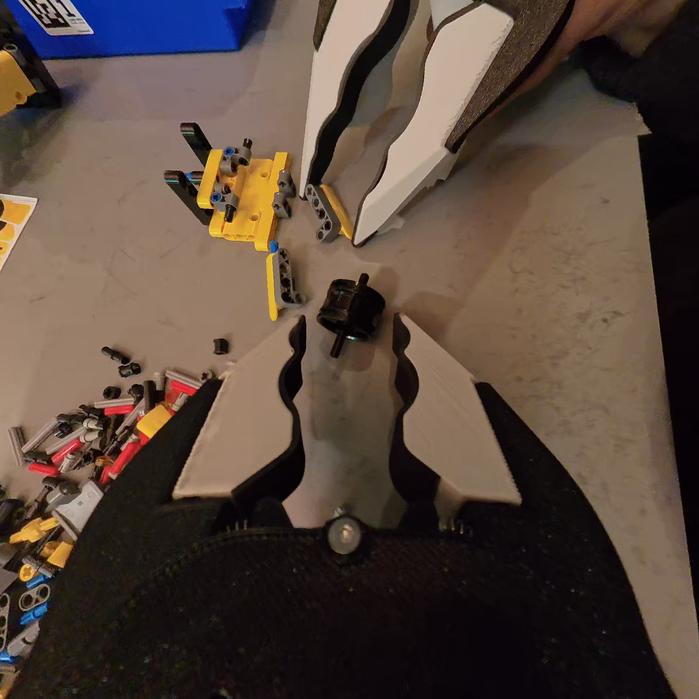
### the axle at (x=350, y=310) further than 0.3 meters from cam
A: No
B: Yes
A: No

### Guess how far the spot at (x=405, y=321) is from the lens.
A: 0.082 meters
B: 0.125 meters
B: 0.125 meters

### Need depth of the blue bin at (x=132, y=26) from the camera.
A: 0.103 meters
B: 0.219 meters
B: 0.219 meters

